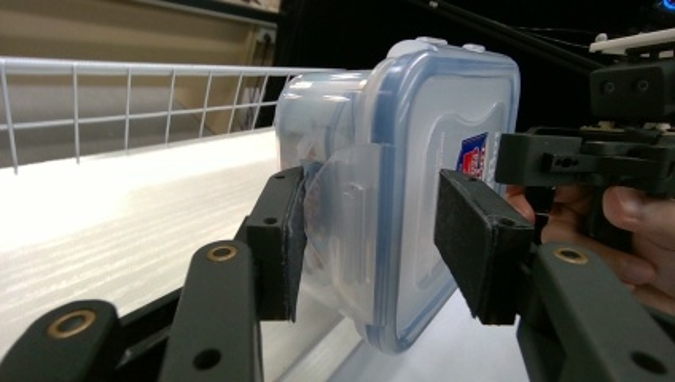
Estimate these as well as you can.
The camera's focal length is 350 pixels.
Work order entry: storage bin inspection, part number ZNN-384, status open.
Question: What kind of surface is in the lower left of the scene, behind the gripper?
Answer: A white surface beside a wire rail

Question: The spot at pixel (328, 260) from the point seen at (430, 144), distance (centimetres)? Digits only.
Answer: 5.3

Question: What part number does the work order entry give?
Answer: The part number given is ZNN-384.

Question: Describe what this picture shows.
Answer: A black gripper is closed around a clear plastic box with a blue-edged lid, near a white wire rail, with a person's hand visible at the right.

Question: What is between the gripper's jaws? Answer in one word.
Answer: Container

